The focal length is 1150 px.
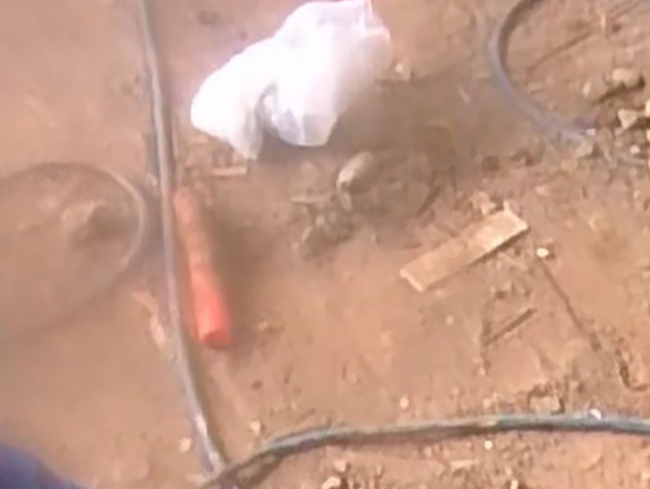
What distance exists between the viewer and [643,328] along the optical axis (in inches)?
37.51

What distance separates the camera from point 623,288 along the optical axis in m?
0.978

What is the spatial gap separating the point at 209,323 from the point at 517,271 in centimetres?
26.8

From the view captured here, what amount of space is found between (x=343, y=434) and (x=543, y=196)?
320 millimetres

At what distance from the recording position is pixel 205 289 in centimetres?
100.2

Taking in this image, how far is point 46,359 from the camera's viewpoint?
986mm

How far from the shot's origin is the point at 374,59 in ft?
3.519

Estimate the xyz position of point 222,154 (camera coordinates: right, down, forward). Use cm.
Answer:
(-9.5, -8.4, 109.7)

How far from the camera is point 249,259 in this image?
1045mm

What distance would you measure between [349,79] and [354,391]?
0.320m

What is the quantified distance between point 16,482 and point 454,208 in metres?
0.749

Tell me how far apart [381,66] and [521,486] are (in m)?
0.433

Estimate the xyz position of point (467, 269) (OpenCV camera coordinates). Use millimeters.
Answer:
(125, 22, 1001)

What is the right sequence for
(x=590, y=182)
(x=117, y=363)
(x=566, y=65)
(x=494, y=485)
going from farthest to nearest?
(x=566, y=65) > (x=590, y=182) > (x=117, y=363) > (x=494, y=485)

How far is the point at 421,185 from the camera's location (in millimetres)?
1059

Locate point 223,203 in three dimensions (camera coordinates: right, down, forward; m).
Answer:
(-0.092, -0.037, 1.076)

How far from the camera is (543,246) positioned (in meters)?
1.004

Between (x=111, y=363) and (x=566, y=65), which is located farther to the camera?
(x=566, y=65)

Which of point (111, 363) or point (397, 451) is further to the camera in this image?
point (111, 363)

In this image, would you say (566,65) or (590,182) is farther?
(566,65)

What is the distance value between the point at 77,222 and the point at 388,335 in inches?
12.12

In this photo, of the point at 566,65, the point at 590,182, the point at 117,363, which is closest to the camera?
the point at 117,363

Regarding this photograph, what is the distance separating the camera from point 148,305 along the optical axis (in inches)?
39.18
